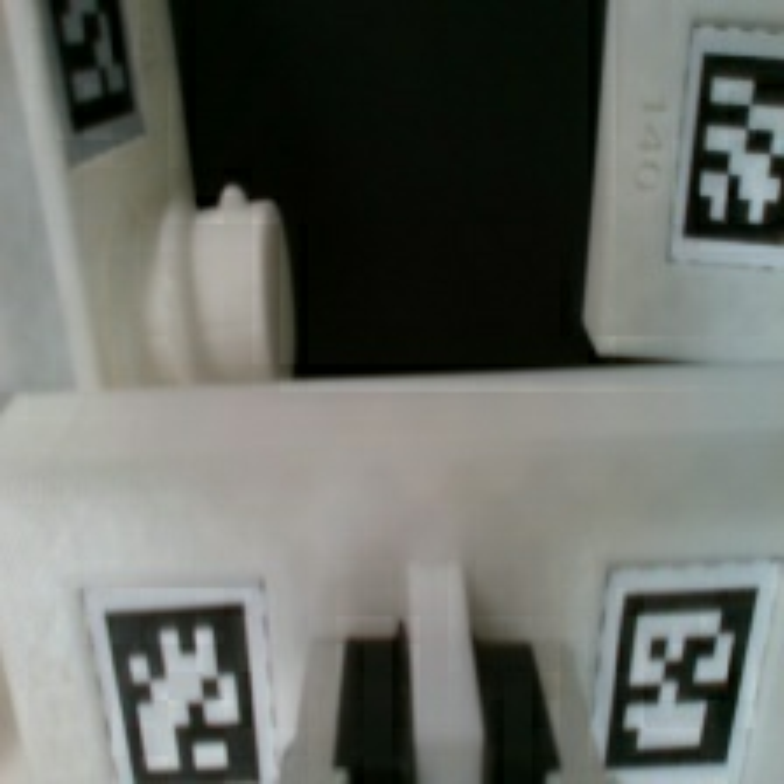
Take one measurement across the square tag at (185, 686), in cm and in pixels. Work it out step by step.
Physical size ≈ 2.2 cm
Edge pixels: (103, 686), (271, 686)
Size in the image = 271 - 103 = 168 px
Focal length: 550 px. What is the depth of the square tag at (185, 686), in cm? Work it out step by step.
Depth = focal length · physical size / size in the image = 550 · 2.2 / 168 = 7.2 cm
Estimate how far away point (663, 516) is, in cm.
7.2
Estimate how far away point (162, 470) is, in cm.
6.7
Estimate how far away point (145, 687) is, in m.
0.075
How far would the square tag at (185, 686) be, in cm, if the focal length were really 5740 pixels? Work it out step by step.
Depth = focal length · physical size / size in the image = 5740 · 2.2 / 168 = 75.2 cm
